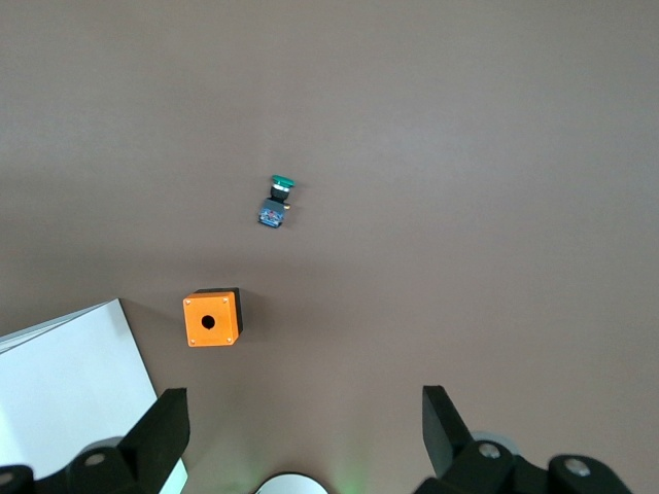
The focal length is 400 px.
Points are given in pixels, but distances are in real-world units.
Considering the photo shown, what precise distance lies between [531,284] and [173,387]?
25.15 inches

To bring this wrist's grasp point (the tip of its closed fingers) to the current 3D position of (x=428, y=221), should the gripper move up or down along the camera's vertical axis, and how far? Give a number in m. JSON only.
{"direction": "up", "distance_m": 0.103}

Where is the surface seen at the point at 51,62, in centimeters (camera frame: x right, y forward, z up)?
(-44.6, 62.9, 29.7)

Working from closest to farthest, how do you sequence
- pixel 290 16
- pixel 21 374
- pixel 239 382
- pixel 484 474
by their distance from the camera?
pixel 484 474 < pixel 21 374 < pixel 290 16 < pixel 239 382

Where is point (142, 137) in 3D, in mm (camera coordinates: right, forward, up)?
(-306, 641, 180)

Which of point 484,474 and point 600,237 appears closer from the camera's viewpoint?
point 484,474

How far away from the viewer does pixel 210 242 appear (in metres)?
0.661

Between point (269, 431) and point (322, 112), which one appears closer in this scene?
point (322, 112)

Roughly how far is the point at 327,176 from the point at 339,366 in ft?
1.058

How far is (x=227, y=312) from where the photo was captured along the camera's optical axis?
0.611 m

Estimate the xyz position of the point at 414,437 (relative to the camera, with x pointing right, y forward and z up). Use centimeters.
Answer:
(14.6, 69.8, -33.4)

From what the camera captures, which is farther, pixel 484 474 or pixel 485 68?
pixel 485 68

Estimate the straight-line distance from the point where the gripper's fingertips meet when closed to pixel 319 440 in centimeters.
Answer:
61.1

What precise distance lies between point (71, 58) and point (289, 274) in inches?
19.25

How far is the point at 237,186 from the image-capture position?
647mm

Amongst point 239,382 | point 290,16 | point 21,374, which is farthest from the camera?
point 239,382

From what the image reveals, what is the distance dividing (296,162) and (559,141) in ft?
1.361

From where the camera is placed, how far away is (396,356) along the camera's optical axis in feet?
2.224

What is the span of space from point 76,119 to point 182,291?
0.327 m

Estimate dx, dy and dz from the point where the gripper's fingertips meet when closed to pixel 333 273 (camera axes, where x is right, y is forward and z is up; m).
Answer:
(0.013, 0.497, 0.019)

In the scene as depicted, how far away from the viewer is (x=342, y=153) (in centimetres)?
63.3

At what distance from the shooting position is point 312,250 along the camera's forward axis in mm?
657

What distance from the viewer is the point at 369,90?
617 mm

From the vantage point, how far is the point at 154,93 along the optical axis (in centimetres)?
63.0

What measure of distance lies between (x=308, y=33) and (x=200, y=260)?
1.315 feet

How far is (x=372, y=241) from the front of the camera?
651mm

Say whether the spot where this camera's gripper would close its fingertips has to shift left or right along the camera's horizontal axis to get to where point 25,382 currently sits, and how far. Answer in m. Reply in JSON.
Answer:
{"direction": "left", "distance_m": 0.338}
